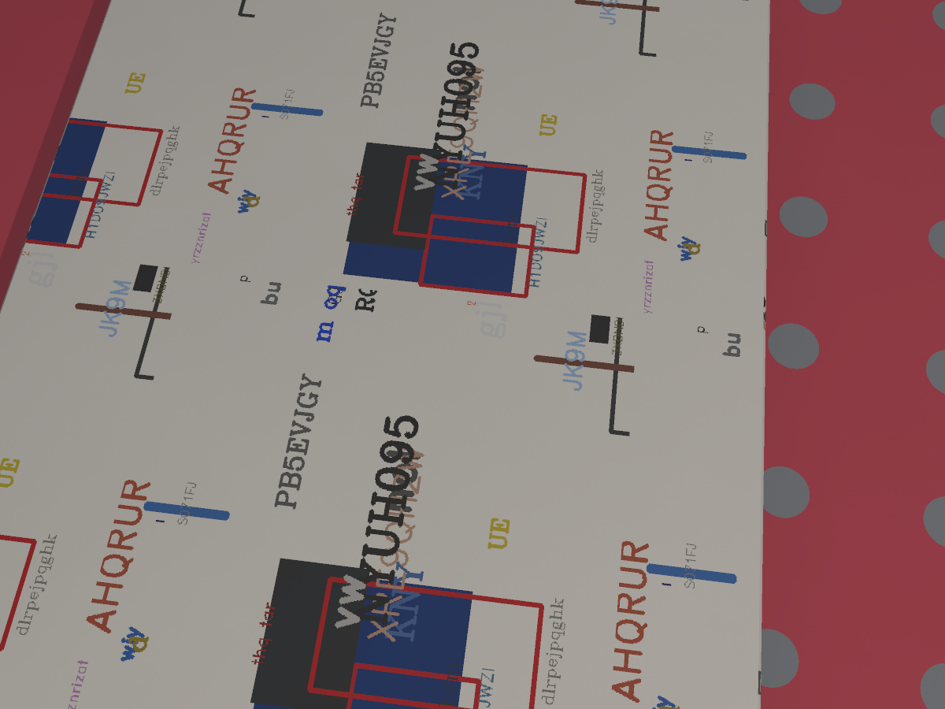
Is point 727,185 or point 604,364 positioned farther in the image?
point 727,185

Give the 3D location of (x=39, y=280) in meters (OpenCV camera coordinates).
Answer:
(-0.119, -0.020, 0.302)

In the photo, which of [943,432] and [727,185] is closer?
[727,185]

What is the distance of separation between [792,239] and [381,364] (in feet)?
0.54

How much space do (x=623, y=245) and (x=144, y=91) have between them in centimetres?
15.1

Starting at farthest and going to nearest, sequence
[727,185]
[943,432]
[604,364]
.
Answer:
1. [943,432]
2. [727,185]
3. [604,364]

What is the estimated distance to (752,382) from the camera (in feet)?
0.95

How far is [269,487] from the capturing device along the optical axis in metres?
0.28

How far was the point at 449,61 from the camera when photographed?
1.099 ft

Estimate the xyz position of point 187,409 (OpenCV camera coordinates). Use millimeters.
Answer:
(-74, 14, 285)

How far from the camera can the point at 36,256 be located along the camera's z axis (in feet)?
1.00

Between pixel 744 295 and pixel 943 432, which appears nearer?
pixel 744 295

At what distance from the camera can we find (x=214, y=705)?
0.830 feet

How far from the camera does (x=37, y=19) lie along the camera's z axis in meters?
0.42

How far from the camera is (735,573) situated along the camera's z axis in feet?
0.87

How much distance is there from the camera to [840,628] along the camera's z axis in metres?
0.32

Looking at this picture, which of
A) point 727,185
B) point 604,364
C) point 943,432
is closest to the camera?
point 604,364

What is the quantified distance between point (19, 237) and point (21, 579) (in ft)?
0.50

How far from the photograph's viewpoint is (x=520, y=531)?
0.27m

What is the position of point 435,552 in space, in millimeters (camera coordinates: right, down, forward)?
(-9, 48, 269)

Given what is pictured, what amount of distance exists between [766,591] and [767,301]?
0.10 m

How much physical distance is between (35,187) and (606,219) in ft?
0.68

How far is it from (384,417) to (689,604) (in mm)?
89
